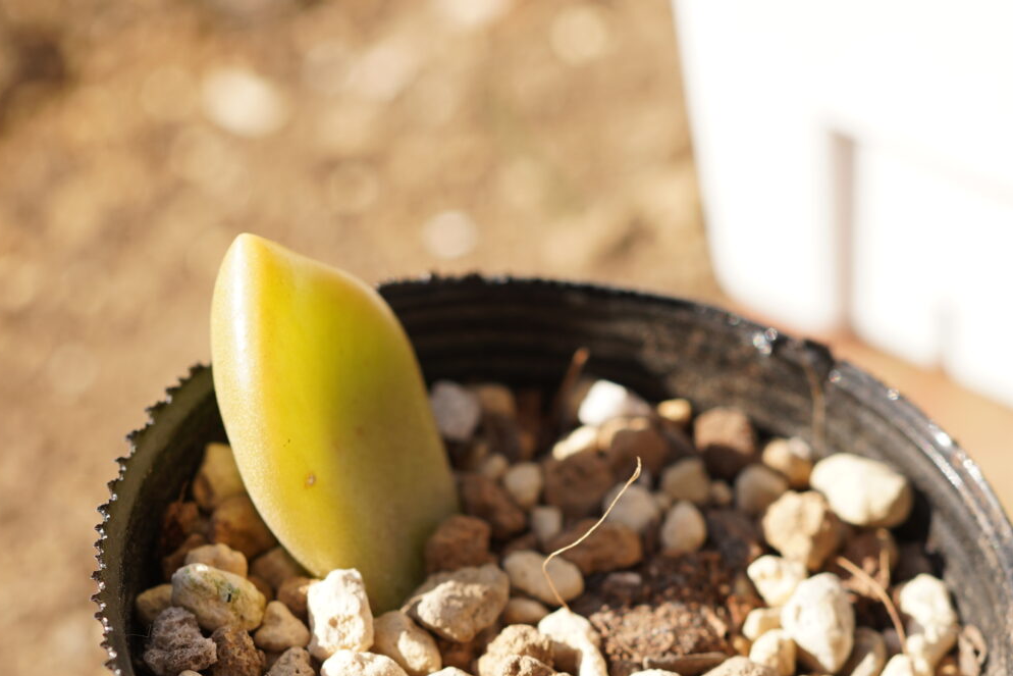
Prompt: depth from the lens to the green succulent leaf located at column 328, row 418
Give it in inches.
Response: roughly 7.6 inches

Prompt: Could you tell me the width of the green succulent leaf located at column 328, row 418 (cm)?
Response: roughly 1.6 centimetres

